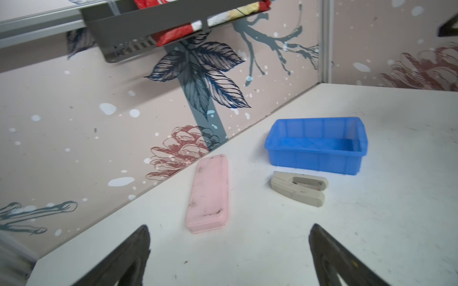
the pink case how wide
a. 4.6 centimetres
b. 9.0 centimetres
b
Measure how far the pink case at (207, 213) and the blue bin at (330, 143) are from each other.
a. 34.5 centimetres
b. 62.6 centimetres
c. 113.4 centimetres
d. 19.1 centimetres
a
